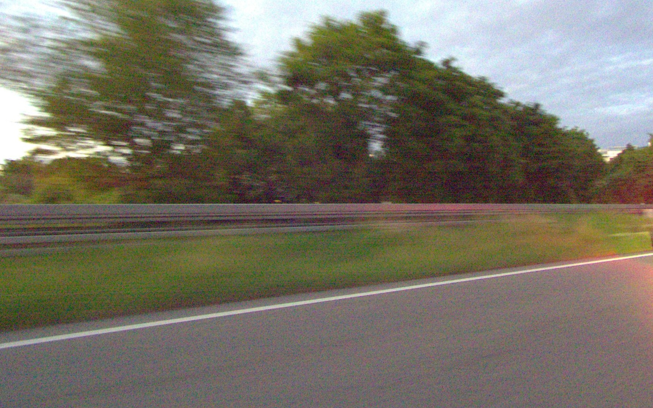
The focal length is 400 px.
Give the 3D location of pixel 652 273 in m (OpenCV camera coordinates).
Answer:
(6.38, 1.31, 8.06)

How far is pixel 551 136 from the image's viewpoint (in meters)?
33.9

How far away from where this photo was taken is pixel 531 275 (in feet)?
24.2

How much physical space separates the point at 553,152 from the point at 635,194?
23.8 metres

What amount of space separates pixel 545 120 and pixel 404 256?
3110 centimetres

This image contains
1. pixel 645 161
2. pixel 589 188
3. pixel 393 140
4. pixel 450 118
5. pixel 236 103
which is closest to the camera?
pixel 236 103

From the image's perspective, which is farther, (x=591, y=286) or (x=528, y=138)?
(x=528, y=138)

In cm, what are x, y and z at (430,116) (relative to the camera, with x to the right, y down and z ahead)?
(689, -562, 2656)

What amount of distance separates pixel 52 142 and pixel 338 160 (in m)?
16.5

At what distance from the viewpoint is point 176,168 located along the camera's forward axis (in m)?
24.3

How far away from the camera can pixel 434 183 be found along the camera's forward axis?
95.5ft

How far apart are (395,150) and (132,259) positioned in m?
24.9

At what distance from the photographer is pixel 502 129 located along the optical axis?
28.3 m

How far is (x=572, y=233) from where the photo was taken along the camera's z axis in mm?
11569

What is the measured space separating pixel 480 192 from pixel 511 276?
26.3 metres

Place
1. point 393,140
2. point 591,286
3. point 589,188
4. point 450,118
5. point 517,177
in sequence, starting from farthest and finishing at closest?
point 589,188, point 517,177, point 393,140, point 450,118, point 591,286

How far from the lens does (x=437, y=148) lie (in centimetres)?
2628

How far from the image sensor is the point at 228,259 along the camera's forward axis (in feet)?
22.1

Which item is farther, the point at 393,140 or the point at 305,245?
the point at 393,140

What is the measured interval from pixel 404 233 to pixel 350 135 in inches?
696

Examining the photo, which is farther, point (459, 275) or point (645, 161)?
point (645, 161)

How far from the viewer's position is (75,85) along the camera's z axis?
1521 cm

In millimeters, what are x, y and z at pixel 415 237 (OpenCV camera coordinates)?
(2016, 728, 9104)
